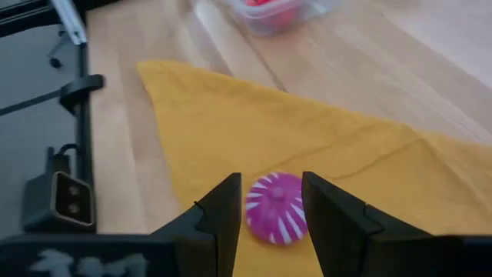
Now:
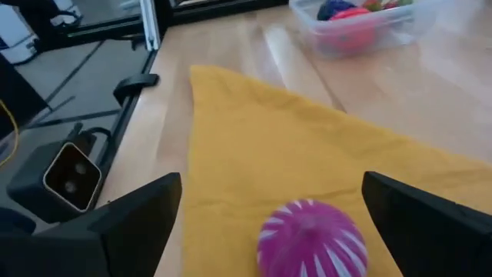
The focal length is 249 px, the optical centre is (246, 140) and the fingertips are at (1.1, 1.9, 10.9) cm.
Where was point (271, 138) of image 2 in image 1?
[231, 123]
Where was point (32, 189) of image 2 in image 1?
[46, 220]
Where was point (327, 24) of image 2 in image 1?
[258, 7]
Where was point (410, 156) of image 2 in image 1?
[336, 121]
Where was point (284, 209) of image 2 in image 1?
[259, 186]
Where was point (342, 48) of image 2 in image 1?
[272, 26]
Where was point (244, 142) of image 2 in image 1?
[209, 132]
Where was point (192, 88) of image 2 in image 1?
[145, 86]
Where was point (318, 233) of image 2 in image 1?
[285, 197]
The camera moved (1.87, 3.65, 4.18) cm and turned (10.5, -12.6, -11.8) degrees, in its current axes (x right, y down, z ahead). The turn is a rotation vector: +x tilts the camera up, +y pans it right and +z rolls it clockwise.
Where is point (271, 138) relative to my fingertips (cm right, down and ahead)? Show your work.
Match in image 1: (231, 123)
Lens distortion: small
Corrected for the turn = (231, 123) rotated by (-10.5, 12.6, 11.8) degrees = (285, 172)
Parallax in y = 172 − 138 = 34 px
Pixels from centre = 172 − 140 = 32 px
Depth = (focal length × move down − pixels from centre × move ahead) ÷ parallax = (249 × 3.65 − 32 × 4.18) ÷ 34 = (908.85 − 133.76) ÷ 34 = 775.09 ÷ 34 = 22.8 cm
Right of the camera = (x − centre x) × depth ÷ focal length = (271 − 246) × 22.8 ÷ 249 = 2.3 cm
Down from the camera = (y − centre y) × depth ÷ focal length = (138 − 140) × 22.8 ÷ 249 = -0.2 cm
From the fingertips = (right, down, depth) − fingertips = (2.3, -0.2, 22.8) − (1.1, 1.9, 10.9) = (1.2, -2.1, 11.9) cm
Is that point where the fingertips would close? no
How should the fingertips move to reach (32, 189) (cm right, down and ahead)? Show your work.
Match in image 1: (46, 220)
Lens distortion: small
Corrected for the turn = (46, 220) rotated by (-10.5, 12.6, 11.8) degrees = (100, 223)
Parallax in x = 100 − 32 = 68 px
Pixels from centre = 100 − 246 = -146 px
Depth = (focal length × move right − pixels from centre × move ahead) ÷ parallax = (249 × 1.87 − (-146) × 4.18) ÷ 68 = (465.63 − (-610.28)) ÷ 68 = 1075.91 ÷ 68 = 15.8 cm
Right of the camera ≈ -13.8 cm
Down from the camera ≈ 3.2 cm
From the fingertips = (right, down, depth) − fingertips = (-13.8, 3.2, 15.8) − (1.1, 1.9, 10.9) = (-14.9, 1.3, 4.9) cm
Is that point where the fingertips would close? no
